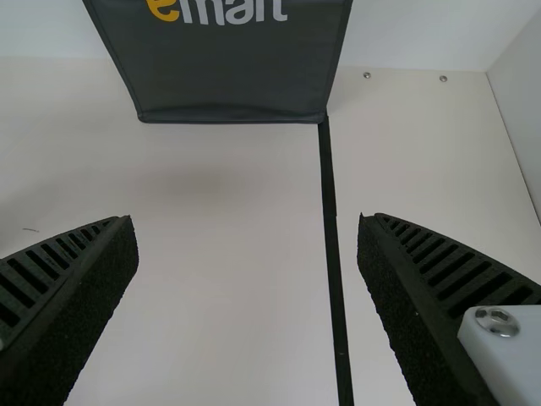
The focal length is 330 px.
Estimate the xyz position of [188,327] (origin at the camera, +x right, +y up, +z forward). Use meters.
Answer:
(-0.101, -0.152, 0.402)

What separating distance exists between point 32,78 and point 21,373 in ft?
2.158

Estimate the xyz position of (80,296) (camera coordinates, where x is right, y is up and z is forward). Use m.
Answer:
(-0.046, -0.023, 0.079)

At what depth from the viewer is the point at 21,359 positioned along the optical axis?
6.1 centimetres

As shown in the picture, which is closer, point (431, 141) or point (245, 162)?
point (245, 162)

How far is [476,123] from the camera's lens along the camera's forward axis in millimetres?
561

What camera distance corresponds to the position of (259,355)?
0.393m

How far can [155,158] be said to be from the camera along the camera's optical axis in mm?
501

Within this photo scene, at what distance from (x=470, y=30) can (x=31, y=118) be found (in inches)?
28.38

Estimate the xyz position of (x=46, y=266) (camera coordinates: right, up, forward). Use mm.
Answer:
(-57, -16, 83)

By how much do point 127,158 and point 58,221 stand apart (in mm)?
127

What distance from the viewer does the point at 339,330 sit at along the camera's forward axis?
0.409m

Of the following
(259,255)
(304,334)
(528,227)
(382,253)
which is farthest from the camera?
(528,227)

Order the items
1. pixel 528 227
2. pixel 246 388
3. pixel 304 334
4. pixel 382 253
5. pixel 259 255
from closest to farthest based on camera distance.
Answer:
pixel 382 253 < pixel 246 388 < pixel 304 334 < pixel 259 255 < pixel 528 227

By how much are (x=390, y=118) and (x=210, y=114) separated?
297 millimetres

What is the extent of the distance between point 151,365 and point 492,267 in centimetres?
39.9

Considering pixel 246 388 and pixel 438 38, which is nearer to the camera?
pixel 246 388

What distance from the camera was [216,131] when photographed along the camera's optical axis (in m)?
0.526

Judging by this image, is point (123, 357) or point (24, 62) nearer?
point (123, 357)

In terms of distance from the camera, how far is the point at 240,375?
383 millimetres

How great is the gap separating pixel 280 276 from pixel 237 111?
0.258m

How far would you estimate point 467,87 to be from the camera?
1.948 feet

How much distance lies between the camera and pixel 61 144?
505mm
